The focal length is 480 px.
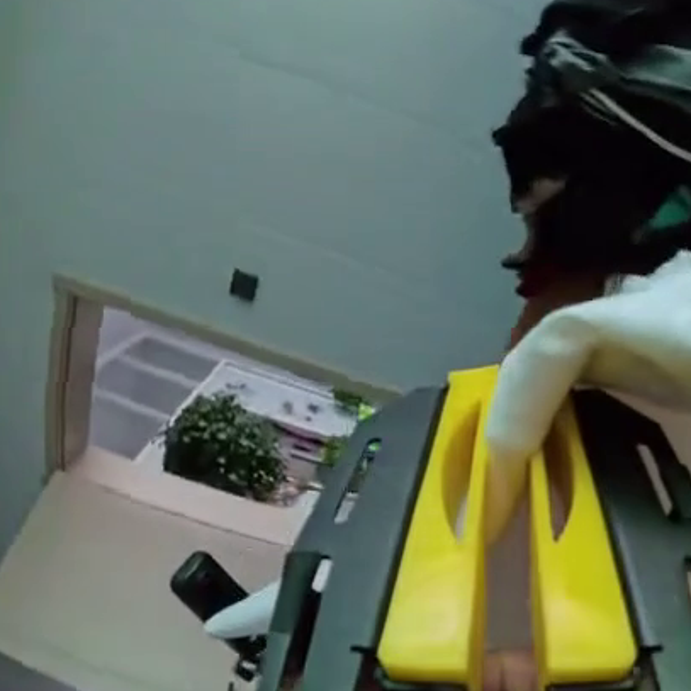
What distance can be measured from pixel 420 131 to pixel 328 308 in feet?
2.469

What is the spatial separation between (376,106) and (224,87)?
0.577m

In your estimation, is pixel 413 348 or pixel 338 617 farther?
pixel 413 348

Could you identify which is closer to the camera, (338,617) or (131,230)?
(338,617)

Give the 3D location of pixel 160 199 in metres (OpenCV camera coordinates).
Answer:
(-0.744, -0.558, 1.823)

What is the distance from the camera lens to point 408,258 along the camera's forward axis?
6.015 feet

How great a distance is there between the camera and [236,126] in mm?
1737

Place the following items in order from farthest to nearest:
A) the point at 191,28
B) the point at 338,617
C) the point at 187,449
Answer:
the point at 187,449 → the point at 191,28 → the point at 338,617

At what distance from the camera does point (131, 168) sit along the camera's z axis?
1.792m

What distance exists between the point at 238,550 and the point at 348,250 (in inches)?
56.86

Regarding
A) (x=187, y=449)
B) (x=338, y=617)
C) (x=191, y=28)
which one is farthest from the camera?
(x=187, y=449)

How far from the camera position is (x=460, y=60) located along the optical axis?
160.3 cm

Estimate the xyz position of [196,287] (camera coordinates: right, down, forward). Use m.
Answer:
(-0.602, -0.230, 1.915)

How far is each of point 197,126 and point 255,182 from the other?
12.67 inches

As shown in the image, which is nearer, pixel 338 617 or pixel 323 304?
pixel 338 617

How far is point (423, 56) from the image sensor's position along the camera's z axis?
5.295ft

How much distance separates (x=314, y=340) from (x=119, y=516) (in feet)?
4.075

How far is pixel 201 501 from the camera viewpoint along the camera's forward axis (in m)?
2.369

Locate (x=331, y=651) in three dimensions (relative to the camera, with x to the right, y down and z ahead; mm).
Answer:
(-5, 44, 62)

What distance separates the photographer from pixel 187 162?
5.846 feet

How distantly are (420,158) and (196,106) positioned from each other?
882 mm

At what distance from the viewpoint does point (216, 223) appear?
184.1 cm

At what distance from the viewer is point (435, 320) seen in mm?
1895
